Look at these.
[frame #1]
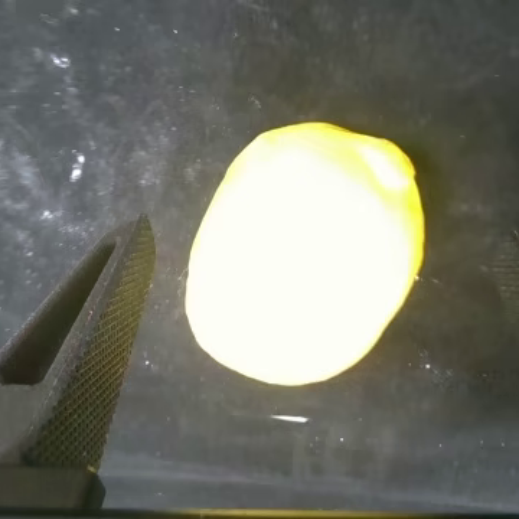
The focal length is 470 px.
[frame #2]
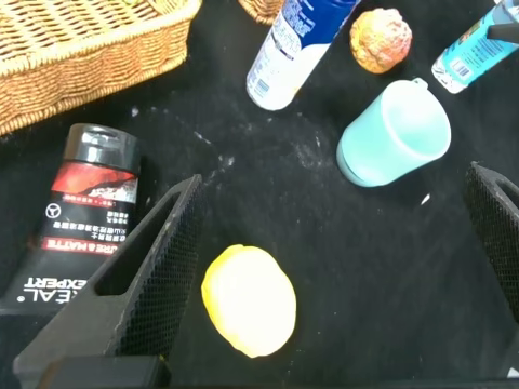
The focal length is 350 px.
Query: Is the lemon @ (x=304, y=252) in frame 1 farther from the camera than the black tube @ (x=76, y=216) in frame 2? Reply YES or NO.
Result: NO
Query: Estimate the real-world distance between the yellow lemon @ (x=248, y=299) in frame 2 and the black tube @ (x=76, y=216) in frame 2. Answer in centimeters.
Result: 12.4 centimeters
